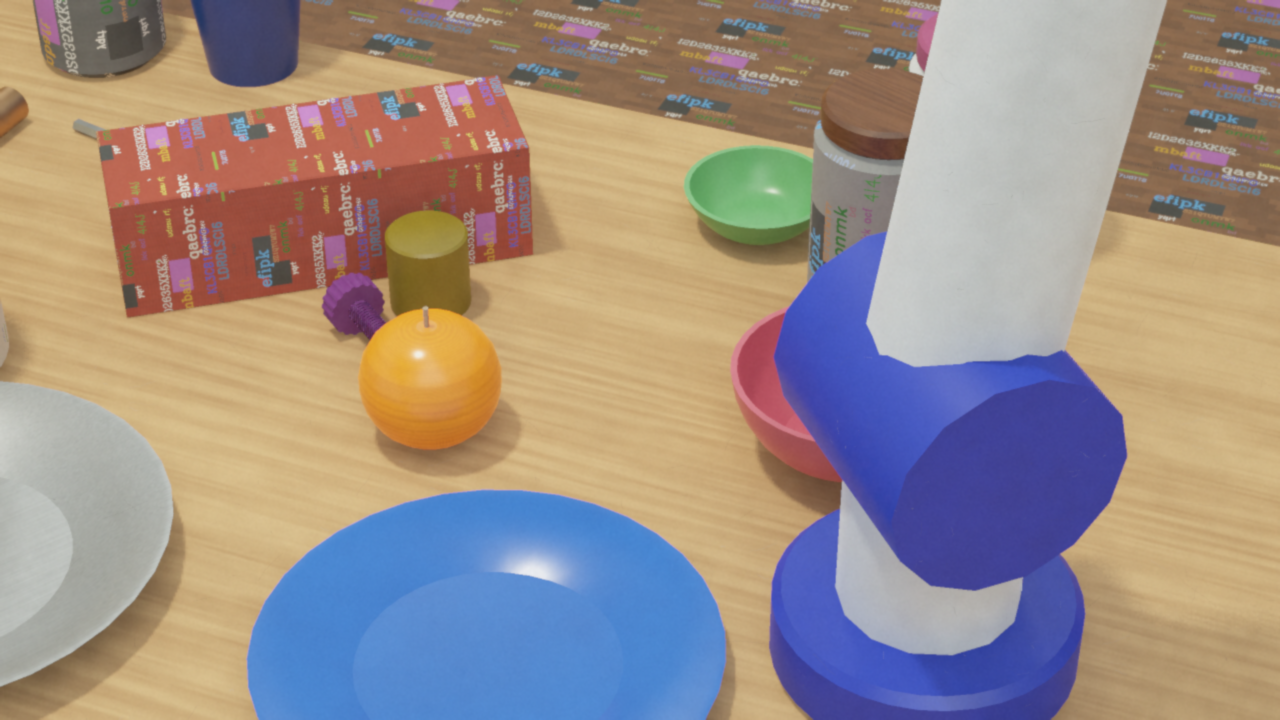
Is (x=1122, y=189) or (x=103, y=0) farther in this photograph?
(x=1122, y=189)

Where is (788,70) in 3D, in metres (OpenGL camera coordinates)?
(0.196, 0.383, -3.210)

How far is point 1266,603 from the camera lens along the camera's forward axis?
1039mm

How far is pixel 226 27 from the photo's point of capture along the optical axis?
4.423 ft

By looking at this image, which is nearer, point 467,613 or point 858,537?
point 858,537

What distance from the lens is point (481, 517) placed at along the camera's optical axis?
1065 millimetres

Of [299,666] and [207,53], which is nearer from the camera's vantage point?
[299,666]

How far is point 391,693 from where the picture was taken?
992 millimetres

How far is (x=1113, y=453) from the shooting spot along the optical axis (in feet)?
2.972

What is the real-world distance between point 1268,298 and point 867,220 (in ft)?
0.737

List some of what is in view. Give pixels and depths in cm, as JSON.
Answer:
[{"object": "box", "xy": [309, 191], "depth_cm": 118.6}, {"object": "bolt", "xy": [354, 305], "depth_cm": 117.9}]

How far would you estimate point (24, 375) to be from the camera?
3.826 ft

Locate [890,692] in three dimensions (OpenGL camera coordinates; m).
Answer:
(0.098, -0.130, -0.949)

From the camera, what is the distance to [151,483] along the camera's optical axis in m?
1.072

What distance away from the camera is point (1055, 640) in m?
0.971

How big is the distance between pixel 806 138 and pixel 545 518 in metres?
2.059

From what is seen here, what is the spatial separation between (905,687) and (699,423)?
22.4 cm

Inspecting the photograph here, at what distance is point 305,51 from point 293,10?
50 mm
